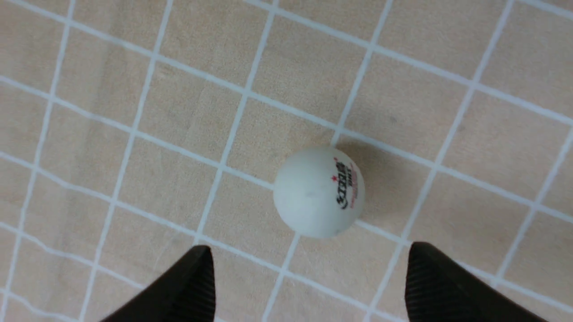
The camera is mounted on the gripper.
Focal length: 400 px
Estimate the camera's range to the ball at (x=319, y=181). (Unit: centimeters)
about 16.0 cm
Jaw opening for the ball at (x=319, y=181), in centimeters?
about 3.8 cm
